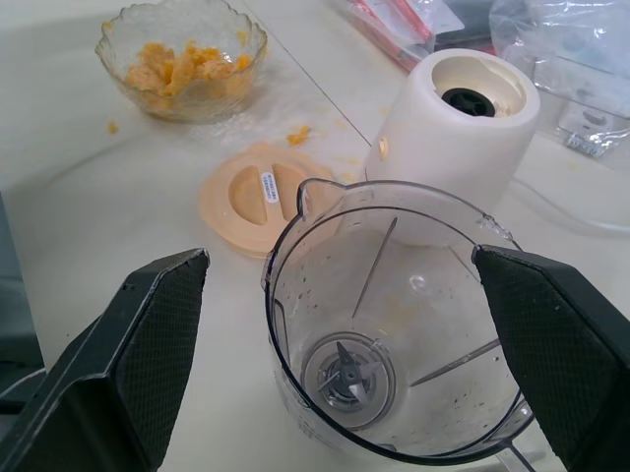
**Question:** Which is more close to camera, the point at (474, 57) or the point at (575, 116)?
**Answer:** point at (474, 57)

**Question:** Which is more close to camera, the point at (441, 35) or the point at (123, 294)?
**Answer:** point at (123, 294)

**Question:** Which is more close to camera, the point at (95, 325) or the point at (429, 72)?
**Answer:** point at (95, 325)

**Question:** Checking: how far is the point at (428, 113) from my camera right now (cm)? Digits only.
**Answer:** 29.2

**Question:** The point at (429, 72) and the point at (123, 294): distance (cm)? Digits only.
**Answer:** 30.1

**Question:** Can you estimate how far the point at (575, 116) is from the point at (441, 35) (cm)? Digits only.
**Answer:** 19.9

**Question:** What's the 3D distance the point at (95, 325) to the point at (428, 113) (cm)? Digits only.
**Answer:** 28.0

